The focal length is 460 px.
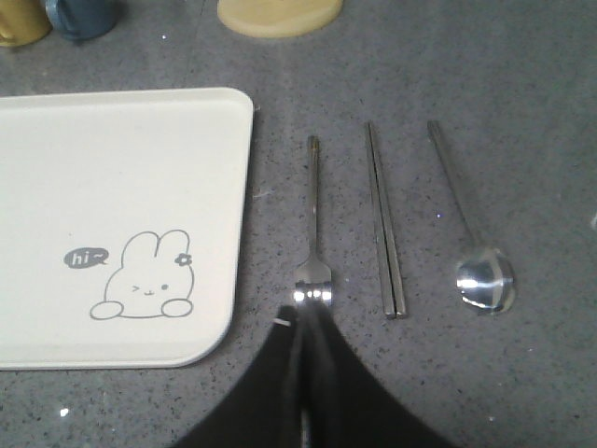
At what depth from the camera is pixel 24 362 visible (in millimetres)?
283

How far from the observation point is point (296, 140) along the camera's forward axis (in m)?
0.399

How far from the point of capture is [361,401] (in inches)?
2.84

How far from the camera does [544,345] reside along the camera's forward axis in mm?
272

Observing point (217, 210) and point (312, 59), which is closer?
point (217, 210)

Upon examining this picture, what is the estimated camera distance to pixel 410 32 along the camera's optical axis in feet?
1.631

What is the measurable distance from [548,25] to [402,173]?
10.79 inches

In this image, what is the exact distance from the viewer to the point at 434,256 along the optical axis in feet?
1.036

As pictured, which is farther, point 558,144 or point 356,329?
point 558,144

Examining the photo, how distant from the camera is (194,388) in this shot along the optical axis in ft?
0.889

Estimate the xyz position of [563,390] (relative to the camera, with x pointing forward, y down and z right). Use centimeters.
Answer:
(25.6, 9.8, 14.8)

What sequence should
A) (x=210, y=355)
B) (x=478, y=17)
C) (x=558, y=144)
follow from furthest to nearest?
1. (x=478, y=17)
2. (x=558, y=144)
3. (x=210, y=355)

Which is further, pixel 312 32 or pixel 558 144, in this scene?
pixel 312 32

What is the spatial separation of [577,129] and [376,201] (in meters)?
0.186

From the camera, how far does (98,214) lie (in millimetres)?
359

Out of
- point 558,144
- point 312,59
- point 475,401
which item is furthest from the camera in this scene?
point 312,59

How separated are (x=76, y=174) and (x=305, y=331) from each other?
0.350 m

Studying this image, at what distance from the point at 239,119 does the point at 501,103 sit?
235mm

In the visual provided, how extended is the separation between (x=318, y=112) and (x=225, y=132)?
87 mm

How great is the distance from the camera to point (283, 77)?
1.505 ft

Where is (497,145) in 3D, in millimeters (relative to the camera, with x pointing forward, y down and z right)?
(379, -56, 165)

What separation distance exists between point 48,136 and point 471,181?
0.369 metres

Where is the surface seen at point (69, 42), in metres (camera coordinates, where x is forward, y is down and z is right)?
(0.532, -0.196, -0.259)
